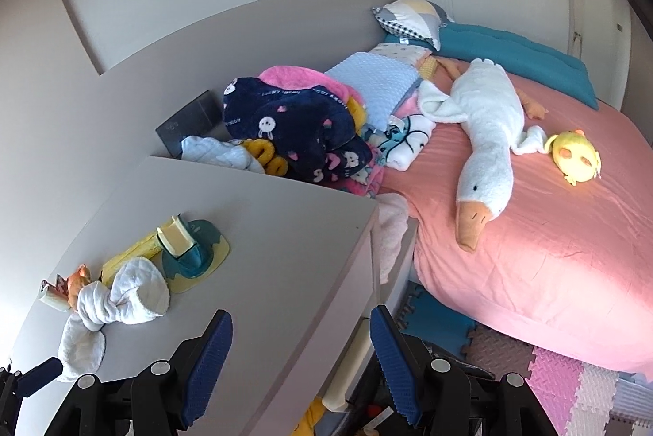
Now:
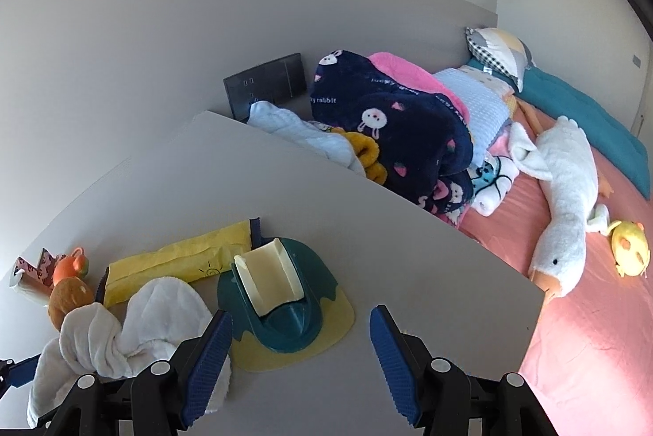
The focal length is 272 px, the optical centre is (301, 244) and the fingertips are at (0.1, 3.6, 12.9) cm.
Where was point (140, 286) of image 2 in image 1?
[120, 268]
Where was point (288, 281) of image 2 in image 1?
[184, 236]
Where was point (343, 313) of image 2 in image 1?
[224, 248]
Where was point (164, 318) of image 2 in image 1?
[132, 275]
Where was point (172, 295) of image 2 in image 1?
[136, 264]
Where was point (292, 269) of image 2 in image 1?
[184, 230]
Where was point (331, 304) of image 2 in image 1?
[218, 245]
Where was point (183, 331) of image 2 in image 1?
[143, 280]
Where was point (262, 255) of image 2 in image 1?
[171, 227]
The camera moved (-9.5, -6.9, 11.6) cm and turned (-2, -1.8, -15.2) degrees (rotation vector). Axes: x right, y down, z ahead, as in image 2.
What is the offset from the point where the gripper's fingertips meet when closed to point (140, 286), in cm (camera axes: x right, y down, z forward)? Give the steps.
Same point in image 1: (120, 268)
Lens distortion: too large to triangulate
Estimated depth ≈ 17.6 cm
Right of the camera ≈ -12.1 cm
Down from the camera ≈ 3.1 cm
From the fingertips = (right, down, depth) - fingertips = (-12.1, 3.1, 17.6) - (0.1, 3.6, 12.9) = (-12.2, -0.5, 4.7) cm
Is that point where the fingertips would close? no
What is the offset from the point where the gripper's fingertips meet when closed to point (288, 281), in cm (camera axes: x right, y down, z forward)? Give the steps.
Same point in image 1: (184, 236)
Lens distortion: too large to triangulate
Estimated depth ≈ 13.9 cm
Right of the camera = (x - centre x) · depth / focal length = (288 - 301) · 13.9 / 272 = -0.7 cm
Down from the camera = (y - centre y) · depth / focal length = (281 - 244) · 13.9 / 272 = 1.9 cm
From the fingertips = (right, down, depth) - fingertips = (-0.7, 1.9, 13.9) - (0.1, 3.6, 12.9) = (-0.8, -1.7, 1.0) cm
Is that point where the fingertips would close? maybe
